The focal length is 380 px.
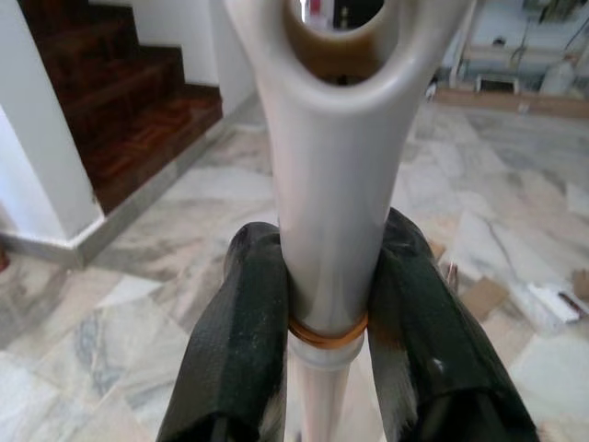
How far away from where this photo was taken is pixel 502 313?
3.328 feet

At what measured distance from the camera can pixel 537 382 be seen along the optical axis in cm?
86.4

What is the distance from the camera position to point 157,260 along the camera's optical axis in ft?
3.852

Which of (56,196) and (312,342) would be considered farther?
(56,196)

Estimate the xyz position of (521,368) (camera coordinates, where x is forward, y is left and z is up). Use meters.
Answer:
(0.890, -0.532, -0.355)

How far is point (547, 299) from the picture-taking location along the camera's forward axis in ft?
3.323

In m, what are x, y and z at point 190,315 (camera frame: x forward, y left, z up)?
(1.004, 0.287, -0.256)

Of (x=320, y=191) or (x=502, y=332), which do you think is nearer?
(x=320, y=191)

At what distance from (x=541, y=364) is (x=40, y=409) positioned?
1156mm

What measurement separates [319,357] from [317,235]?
43mm

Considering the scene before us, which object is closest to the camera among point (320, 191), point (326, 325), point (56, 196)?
point (320, 191)

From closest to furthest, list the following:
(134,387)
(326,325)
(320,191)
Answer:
1. (320,191)
2. (326,325)
3. (134,387)

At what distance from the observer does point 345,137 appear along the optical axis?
0.215ft

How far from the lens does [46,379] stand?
87.6 cm

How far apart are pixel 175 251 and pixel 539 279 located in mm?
1120

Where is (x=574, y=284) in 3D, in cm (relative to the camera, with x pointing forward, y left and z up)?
(110.9, -82.0, -19.1)

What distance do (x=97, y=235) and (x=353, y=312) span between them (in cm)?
126.5

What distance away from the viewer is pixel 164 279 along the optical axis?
3.636ft

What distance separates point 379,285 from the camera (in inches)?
3.13

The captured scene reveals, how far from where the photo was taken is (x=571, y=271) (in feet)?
3.789

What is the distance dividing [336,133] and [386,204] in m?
0.016

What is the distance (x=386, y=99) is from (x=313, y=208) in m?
0.023

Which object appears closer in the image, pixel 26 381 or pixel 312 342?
pixel 312 342
